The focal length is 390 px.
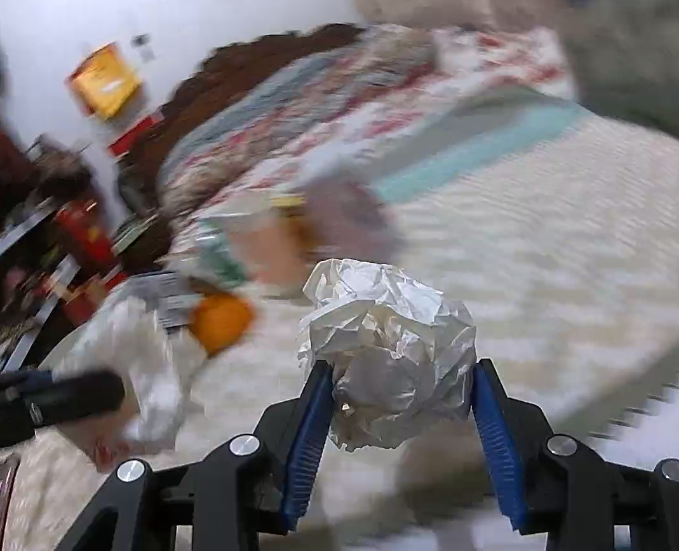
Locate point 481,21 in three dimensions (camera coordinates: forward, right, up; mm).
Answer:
(1342, 563, 1099)

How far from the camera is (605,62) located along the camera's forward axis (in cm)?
38.4

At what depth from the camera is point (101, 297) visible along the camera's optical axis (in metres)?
1.638

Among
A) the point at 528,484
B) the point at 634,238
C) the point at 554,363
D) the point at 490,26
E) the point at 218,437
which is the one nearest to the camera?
the point at 528,484

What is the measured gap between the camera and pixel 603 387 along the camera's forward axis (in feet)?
0.435

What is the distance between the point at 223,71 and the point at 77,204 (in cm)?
116.2

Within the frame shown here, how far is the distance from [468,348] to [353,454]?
0.299 ft

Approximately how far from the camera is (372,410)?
0.390 ft

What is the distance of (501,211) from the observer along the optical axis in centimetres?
27.4

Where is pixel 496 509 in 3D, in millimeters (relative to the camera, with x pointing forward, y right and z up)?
(118, 55, -88)

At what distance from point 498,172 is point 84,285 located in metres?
1.910

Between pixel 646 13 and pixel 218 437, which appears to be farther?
pixel 646 13

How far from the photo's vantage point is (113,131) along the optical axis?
2.018 m

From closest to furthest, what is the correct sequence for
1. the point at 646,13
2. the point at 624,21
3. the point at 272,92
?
the point at 646,13 → the point at 624,21 → the point at 272,92

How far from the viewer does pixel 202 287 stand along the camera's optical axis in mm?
332

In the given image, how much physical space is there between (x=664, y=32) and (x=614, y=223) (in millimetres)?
318

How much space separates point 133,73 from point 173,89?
11.60 inches

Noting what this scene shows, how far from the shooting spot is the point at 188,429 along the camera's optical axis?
0.819ft

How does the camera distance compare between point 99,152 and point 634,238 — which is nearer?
point 634,238

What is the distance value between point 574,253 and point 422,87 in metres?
1.185

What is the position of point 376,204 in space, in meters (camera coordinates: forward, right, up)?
(0.302, 0.029, 0.056)

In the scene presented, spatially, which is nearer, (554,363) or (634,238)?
(554,363)

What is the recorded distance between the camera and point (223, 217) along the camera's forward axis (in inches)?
12.47
